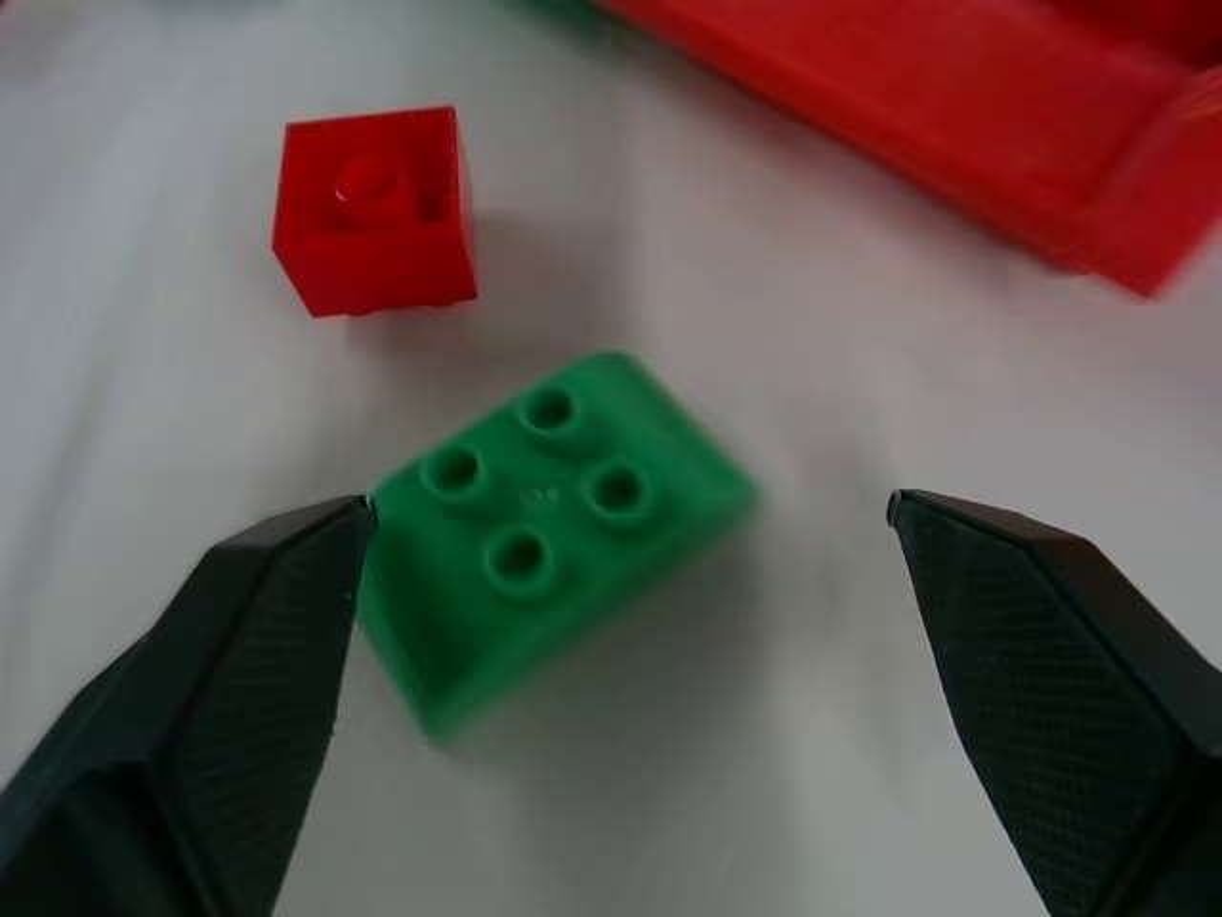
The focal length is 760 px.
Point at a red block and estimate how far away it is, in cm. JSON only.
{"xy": [371, 237], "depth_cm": 12.9}
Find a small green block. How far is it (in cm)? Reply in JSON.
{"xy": [566, 501], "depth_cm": 10.9}
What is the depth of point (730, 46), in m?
0.142
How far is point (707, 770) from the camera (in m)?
0.107
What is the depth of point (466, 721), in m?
0.108
